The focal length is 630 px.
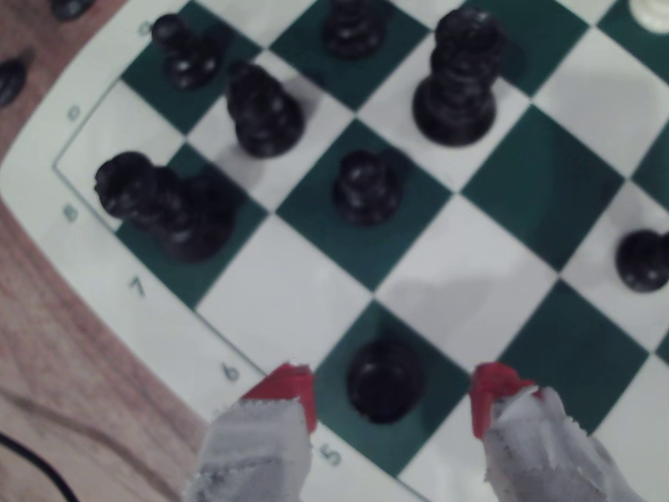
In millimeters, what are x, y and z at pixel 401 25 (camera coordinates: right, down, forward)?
(19, -69, 181)

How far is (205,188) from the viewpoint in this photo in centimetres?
17.6

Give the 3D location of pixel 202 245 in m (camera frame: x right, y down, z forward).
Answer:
(-0.037, -0.001, 0.172)

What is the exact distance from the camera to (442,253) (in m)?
0.173

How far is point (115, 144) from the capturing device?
0.612 ft

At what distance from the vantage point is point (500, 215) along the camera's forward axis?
172 mm

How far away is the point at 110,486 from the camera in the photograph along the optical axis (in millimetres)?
178

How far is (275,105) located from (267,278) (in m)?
0.049

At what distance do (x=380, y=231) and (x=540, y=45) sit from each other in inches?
2.98

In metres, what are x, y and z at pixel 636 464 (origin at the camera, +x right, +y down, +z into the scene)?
(0.089, 0.065, 0.161)

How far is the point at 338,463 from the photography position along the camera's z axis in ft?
0.560

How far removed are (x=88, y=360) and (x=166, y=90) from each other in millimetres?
89

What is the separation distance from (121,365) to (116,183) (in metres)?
0.075

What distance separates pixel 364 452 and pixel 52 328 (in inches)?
4.26

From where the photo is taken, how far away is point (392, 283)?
17.4 centimetres

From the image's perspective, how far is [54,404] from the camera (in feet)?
0.599

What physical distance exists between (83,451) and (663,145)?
0.688 ft

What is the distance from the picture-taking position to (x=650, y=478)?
6.30 inches
